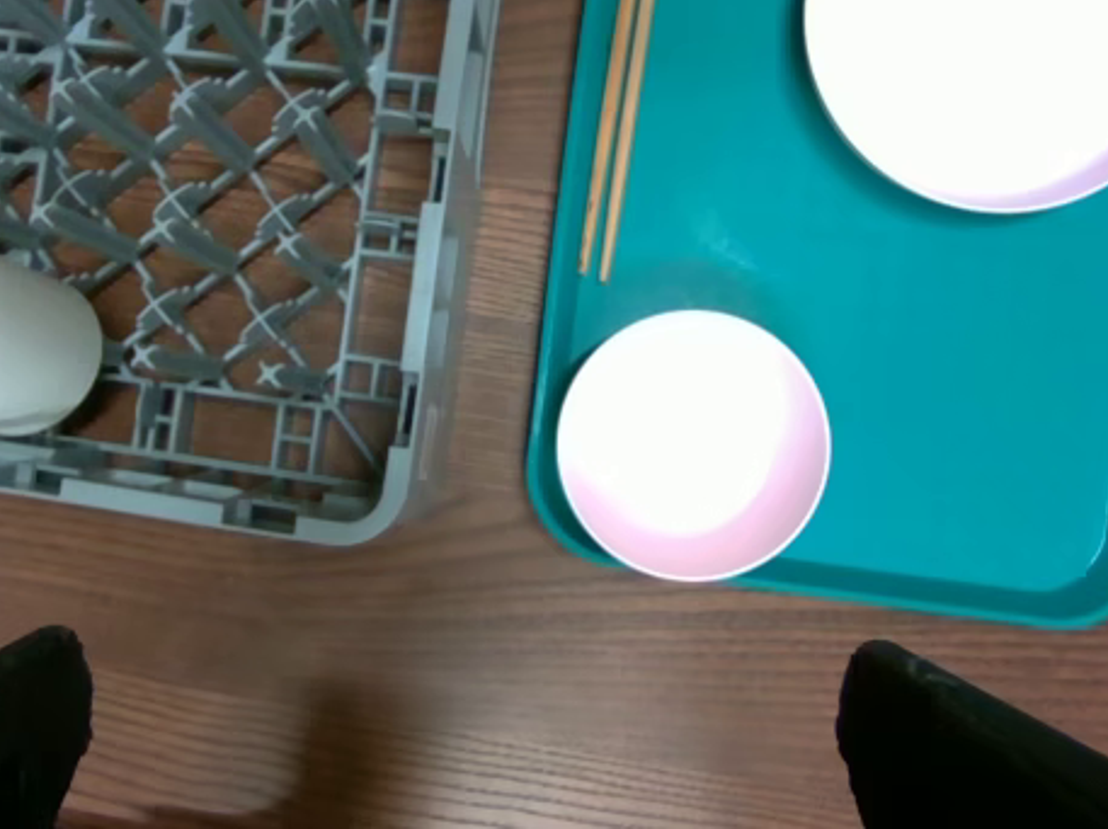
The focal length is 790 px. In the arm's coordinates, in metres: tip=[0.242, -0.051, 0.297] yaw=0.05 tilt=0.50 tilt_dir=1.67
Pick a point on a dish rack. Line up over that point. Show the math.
Dish rack: at (241, 246)
Where the gripper would land: (481, 486)
Gap right in the image ≈ -0.124 m
Gap up in the image ≈ 0.121 m
Image right, in the arm's axes = (cos(yaw), sin(yaw)) = (cos(0.05), sin(0.05)) = (0.999, 0.050)
Image up, in the arm's axes = (-sin(yaw), cos(yaw)) = (-0.050, 0.999)
Move = gap right × image right + gap up × image up = -0.124 × (0.999, 0.050) + 0.121 × (-0.050, 0.999) = (-0.130, 0.115) m
Target = tip + move = (0.242, -0.051) + (-0.130, 0.115) = (0.112, 0.064) m
Length of the move = √((-0.130)² + 0.115²) = 0.174 m
Lined up already (within 0.02 m)? 0.174 ≥ 0.02, so no
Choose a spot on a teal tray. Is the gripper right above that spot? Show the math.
Teal tray: at (985, 330)
Where the gripper would land: (481, 486)
Gap right in the image ≈ 0.249 m
Gap up in the image ≈ 0.081 m
Image right, in the arm's axes = (cos(yaw), sin(yaw)) = (cos(0.05), sin(0.05)) = (0.999, 0.050)
Image up, in the arm's axes = (-sin(yaw), cos(yaw)) = (-0.050, 0.999)
Move = gap right × image right + gap up × image up = 0.249 × (0.999, 0.050) + 0.081 × (-0.050, 0.999) = (0.245, 0.093) m
Target = tip + move = (0.242, -0.051) + (0.245, 0.093) = (0.487, 0.042) m
Length of the move = √(0.245² + 0.093²) = 0.262 m
Lined up (within 0.02 m)? 0.262 ≥ 0.02, so no
